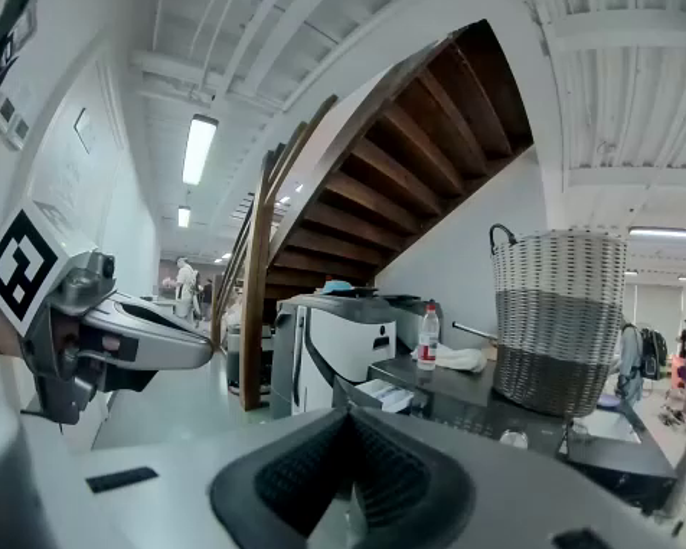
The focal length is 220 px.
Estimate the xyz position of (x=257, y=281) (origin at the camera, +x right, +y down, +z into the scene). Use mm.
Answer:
(-714, 50, 1756)

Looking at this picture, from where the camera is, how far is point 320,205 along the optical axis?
159.3cm

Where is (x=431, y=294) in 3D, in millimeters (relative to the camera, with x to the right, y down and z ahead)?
(842, 179, 1972)

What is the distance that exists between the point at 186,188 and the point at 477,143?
3795 mm

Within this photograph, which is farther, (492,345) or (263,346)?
(263,346)

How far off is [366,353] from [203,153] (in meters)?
2.125

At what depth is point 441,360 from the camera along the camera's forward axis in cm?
73.0

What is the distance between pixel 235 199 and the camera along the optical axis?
123.19 inches

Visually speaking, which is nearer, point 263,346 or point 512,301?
point 512,301

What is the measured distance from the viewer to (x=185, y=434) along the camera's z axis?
1.128 meters

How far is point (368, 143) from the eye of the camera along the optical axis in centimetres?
127.0

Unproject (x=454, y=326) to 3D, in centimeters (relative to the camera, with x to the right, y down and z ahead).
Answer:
(65.0, 29.0, 115.2)

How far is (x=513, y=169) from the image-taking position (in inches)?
59.31

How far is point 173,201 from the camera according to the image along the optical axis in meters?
3.316

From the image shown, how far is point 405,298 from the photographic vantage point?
5.317ft

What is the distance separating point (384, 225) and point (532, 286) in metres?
1.657

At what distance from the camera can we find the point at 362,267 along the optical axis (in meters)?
2.455

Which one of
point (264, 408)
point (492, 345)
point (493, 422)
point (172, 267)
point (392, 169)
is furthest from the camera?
point (172, 267)

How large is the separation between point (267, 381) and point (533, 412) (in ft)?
6.654

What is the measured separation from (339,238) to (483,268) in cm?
127.9

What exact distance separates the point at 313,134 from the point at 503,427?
6.003ft

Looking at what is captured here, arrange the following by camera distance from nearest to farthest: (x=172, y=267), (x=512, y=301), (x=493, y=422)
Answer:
(x=493, y=422), (x=512, y=301), (x=172, y=267)

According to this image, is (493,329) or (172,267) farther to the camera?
(172,267)
